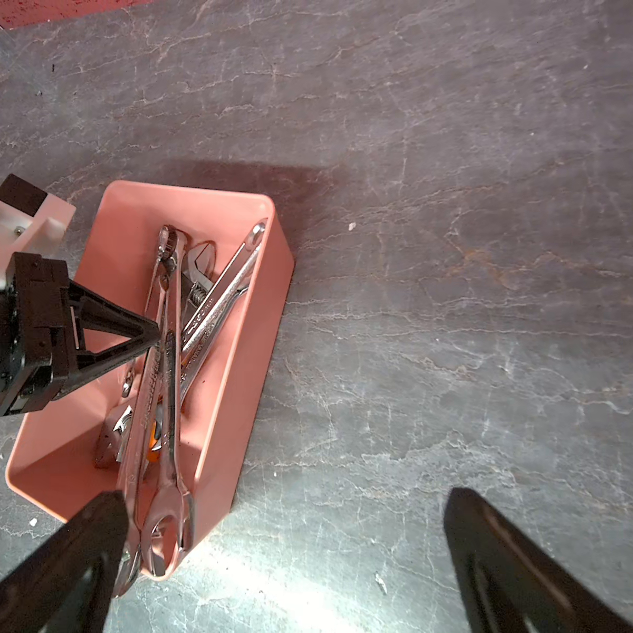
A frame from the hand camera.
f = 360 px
Am I to the right of the salmon-pink storage box @ <52, 473>, meaning I should slide left? yes
Please tell me the depth of the salmon-pink storage box @ <52, 473> as seen from the camera. I need it in m. 0.28 m
